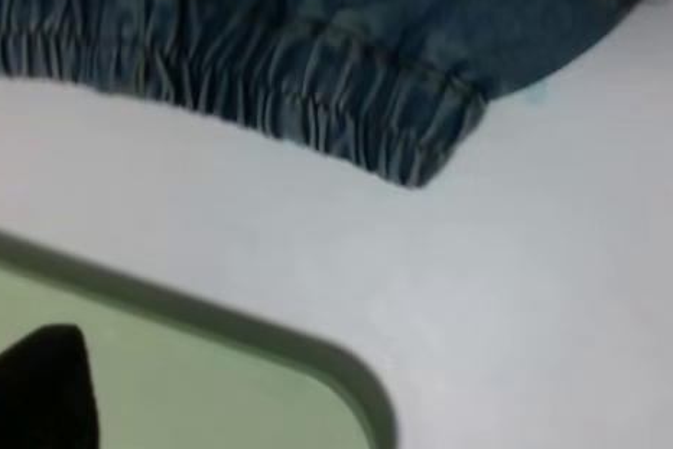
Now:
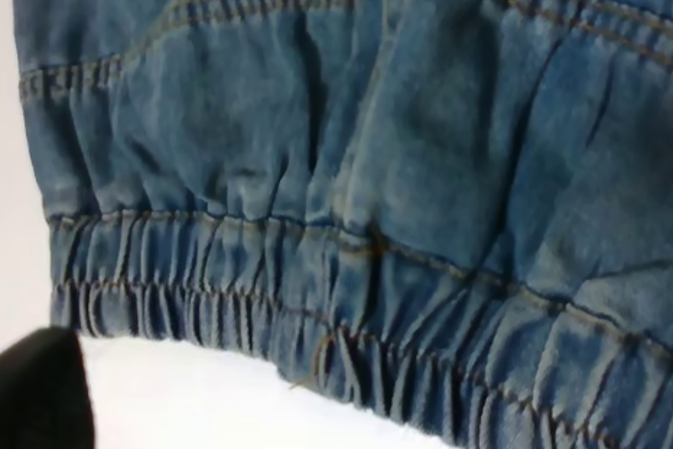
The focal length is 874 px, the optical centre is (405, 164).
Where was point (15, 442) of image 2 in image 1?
on the gripper
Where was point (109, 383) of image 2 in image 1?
out of view
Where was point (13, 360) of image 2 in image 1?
on the gripper
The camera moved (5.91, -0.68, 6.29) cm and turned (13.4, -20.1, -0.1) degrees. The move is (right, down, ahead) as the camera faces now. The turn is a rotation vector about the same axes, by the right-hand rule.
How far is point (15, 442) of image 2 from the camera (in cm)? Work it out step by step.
Match in image 1: it moves with the camera, so can't triangulate
Depth by eye ≈ 10.6 cm
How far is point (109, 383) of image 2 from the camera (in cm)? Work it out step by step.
Match in image 1: out of view, so can't triangulate
Depth by eye ≈ 40.2 cm
